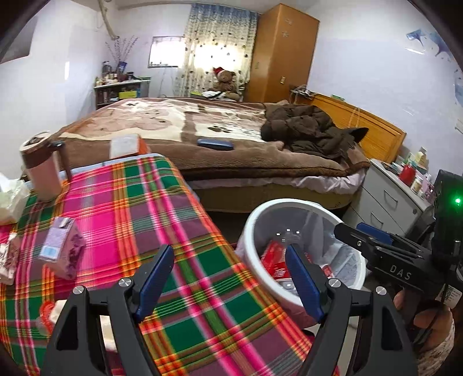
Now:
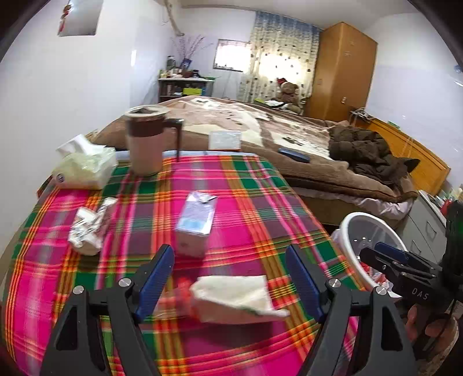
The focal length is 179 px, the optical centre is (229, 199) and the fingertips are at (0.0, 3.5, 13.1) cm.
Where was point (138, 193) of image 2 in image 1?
[39, 221]
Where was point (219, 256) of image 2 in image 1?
[87, 278]
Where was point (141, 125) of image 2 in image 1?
[30, 157]
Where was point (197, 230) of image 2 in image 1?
[51, 256]
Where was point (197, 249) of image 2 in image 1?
[63, 273]
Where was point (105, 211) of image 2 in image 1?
[9, 245]
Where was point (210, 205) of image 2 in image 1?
[66, 229]
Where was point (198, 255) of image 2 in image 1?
[69, 278]
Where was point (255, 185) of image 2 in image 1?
[141, 191]
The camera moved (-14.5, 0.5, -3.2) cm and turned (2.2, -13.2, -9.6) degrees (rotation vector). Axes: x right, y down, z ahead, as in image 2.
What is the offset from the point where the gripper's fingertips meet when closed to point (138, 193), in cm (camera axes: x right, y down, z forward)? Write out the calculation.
In image 1: (39, 221)
Lens distortion: too large to triangulate
Depth ≈ 29.6 cm
Right of the camera ≈ -16.6 cm
Down from the camera ≈ -1.1 cm
Offset = (right, down, depth) - fingertips = (-16.6, -1.1, 29.6) - (0.0, 3.5, 13.1) = (-16.6, -4.6, 16.5) cm
Between the fingers? no
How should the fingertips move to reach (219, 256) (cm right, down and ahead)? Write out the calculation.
In image 1: (87, 278)
Lens distortion: too large to triangulate
Depth ≈ 22.8 cm
Right of the camera ≈ -1.3 cm
Down from the camera ≈ 7.5 cm
Offset = (right, down, depth) - fingertips = (-1.3, 7.5, 22.8) - (0.0, 3.5, 13.1) = (-1.3, 4.0, 9.7) cm
Between the fingers? no
